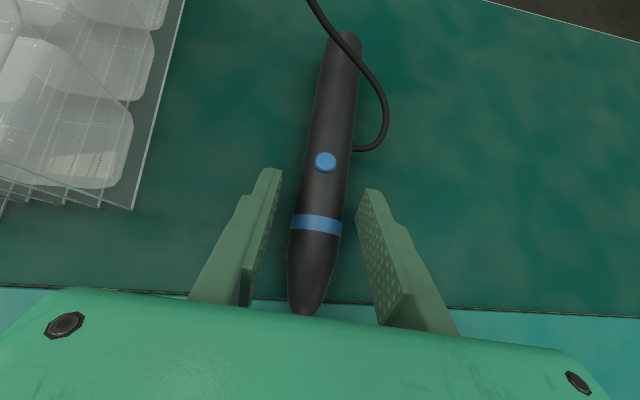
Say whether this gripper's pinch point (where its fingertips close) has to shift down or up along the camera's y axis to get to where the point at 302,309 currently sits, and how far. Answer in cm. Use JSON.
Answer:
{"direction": "down", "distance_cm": 6.2}

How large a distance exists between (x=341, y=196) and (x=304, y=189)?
0.021 meters

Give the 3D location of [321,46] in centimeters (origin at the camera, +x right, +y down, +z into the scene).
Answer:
(0.1, -12.3, 19.0)

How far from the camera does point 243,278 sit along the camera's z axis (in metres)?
0.071

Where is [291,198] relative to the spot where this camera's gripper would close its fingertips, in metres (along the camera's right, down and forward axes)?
(-0.019, 0.007, 0.008)

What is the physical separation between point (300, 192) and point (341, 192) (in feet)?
0.076

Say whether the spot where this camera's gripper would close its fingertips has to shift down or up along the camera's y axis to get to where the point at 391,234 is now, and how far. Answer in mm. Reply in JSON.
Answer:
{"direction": "down", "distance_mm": 22}

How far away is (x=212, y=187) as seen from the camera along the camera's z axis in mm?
147

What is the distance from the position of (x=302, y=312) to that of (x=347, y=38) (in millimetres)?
172

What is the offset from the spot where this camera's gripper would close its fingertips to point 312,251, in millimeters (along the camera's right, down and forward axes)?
(-4, 34, -27)

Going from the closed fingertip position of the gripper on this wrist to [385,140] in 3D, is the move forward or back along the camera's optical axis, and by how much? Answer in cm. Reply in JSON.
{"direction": "forward", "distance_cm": 3.2}

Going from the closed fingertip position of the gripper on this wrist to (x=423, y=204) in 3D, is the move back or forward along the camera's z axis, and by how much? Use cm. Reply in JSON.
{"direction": "forward", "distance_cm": 2.4}

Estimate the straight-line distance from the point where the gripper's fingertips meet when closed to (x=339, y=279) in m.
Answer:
0.058

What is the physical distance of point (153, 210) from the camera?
13.8 cm

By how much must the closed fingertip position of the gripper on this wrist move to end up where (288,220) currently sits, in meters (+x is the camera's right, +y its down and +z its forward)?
(-0.020, 0.021, 0.004)

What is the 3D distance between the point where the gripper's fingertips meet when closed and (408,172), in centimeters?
7.2

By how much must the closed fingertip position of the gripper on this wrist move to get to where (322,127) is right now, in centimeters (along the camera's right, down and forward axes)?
(0.1, -3.5, -0.6)

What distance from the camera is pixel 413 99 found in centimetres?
19.3

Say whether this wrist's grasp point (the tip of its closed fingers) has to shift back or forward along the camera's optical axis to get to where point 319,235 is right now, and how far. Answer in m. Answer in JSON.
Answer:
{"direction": "back", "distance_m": 0.024}

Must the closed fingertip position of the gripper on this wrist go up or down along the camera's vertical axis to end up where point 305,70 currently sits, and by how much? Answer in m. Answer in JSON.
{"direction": "up", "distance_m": 0.091}
